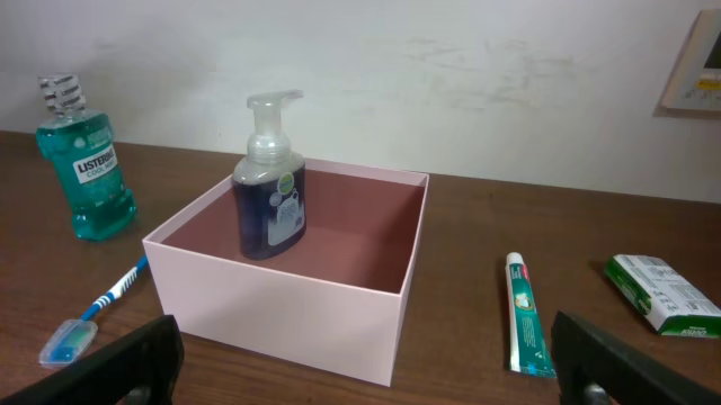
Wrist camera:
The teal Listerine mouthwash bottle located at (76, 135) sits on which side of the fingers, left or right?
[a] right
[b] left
[b]
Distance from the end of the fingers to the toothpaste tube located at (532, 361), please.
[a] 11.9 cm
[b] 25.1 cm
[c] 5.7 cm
[b]
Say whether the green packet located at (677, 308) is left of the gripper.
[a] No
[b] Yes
[a]
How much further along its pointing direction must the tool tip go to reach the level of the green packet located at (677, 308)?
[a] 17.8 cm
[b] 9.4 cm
[a]
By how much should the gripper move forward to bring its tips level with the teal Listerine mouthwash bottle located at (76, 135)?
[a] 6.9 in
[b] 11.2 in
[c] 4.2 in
[b]
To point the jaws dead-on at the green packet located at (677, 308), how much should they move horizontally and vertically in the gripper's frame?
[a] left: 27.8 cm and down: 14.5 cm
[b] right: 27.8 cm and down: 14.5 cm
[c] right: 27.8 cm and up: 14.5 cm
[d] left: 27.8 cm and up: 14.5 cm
[b]
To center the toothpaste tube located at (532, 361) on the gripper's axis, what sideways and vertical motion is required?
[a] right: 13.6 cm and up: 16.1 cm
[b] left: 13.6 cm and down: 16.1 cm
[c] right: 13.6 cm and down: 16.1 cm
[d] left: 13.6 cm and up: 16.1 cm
[c]
